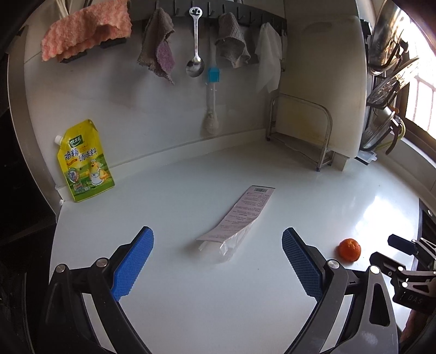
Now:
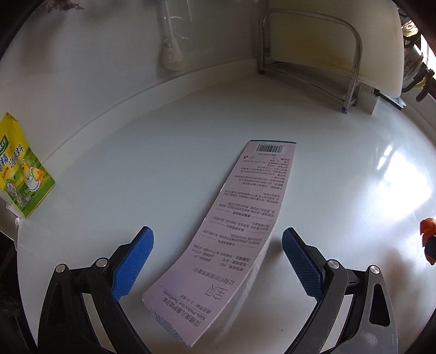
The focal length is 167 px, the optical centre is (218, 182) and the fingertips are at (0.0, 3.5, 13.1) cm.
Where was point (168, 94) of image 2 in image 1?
[205, 148]
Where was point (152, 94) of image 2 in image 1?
[195, 146]
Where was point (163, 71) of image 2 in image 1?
[204, 132]
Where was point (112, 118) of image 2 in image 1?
[166, 155]
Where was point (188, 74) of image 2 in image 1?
[220, 136]
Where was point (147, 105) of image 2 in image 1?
[191, 152]
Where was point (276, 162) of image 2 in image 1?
[262, 196]
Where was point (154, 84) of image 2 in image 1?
[198, 139]
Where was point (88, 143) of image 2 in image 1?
[146, 166]
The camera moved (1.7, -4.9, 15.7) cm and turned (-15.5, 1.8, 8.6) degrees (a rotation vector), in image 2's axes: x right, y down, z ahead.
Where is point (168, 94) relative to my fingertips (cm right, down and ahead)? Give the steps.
In image 1: (205, 148)
Lens distortion: too large to triangulate
Estimated depth ≈ 26.0 cm
Right of the camera ≈ -8.8 cm
Down from the camera ≈ -15.7 cm
From the fingertips = (right, down, depth) − fingertips = (-8.8, -15.7, 26.0) − (0.0, 3.5, 13.1) = (-8.8, -19.2, 12.9) cm
If I closed now, would that point be between the fingertips? no
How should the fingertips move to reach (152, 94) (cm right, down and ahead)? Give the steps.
In image 1: (195, 146)
Lens distortion: too large to triangulate
Estimated depth ≈ 24.2 cm
Right of the camera ≈ -11.3 cm
Down from the camera ≈ -15.1 cm
From the fingertips = (right, down, depth) − fingertips = (-11.3, -15.1, 24.2) − (0.0, 3.5, 13.1) = (-11.3, -18.6, 11.1) cm
If I closed now, would that point be between the fingertips? no
